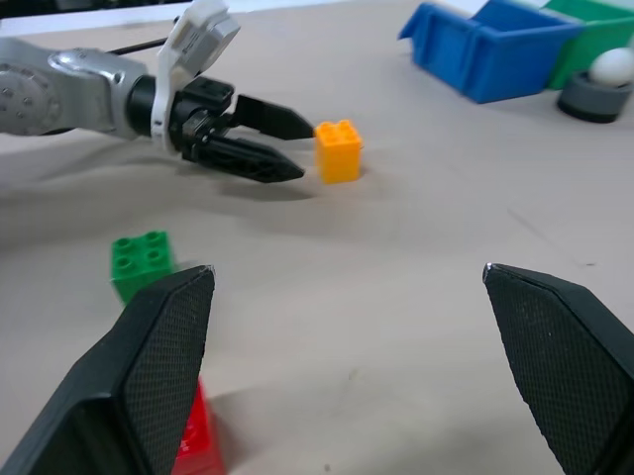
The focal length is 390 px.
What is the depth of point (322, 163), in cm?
31.6
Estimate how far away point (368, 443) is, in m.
0.171
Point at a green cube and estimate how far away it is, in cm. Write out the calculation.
Position in the image: (142, 259)
Edges: (111, 274), (172, 258)
Span in the image = √((172 − 111)² + (274 − 258)²) = 63 px
True span ≈ 3.3 cm
Depth = focal length × true span ÷ span in the image = 390 × 3.3 ÷ 63 = 20.4 cm
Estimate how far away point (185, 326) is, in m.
0.081
